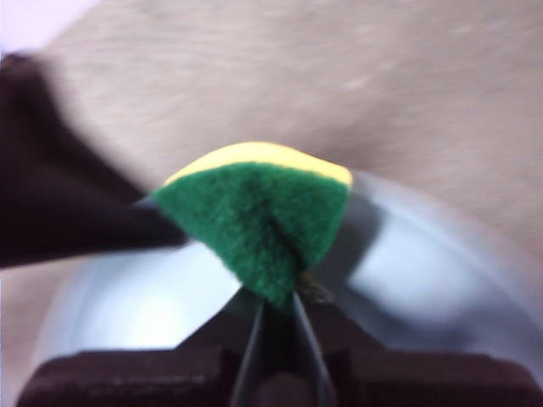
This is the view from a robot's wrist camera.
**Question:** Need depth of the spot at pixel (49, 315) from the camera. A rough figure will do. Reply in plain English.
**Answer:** The camera is separated from the spot at pixel (49, 315) by 14 in.

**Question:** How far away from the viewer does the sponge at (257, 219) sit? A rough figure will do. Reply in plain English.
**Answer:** The estimated depth of the sponge at (257, 219) from the camera is 4 in.

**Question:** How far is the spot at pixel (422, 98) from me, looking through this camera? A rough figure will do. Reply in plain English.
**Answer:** Looking through the camera, the spot at pixel (422, 98) is about 14 in away.

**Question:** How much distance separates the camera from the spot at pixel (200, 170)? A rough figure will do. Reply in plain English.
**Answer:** The camera sees the spot at pixel (200, 170) at a depth of 4 in.

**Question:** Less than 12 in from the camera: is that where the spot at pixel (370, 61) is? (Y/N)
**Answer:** N

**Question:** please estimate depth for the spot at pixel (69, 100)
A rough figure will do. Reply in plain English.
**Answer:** Seen from the camera, the spot at pixel (69, 100) lies at a depth of 20 in.

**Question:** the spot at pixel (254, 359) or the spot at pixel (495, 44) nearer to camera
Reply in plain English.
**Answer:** Between the spot at pixel (495, 44) and the spot at pixel (254, 359), the nearer to the camera turns out to be the spot at pixel (254, 359).

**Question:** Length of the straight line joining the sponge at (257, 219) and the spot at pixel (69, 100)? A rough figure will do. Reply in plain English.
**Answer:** The sponge at (257, 219) and the spot at pixel (69, 100) sit about 20 in from each other.

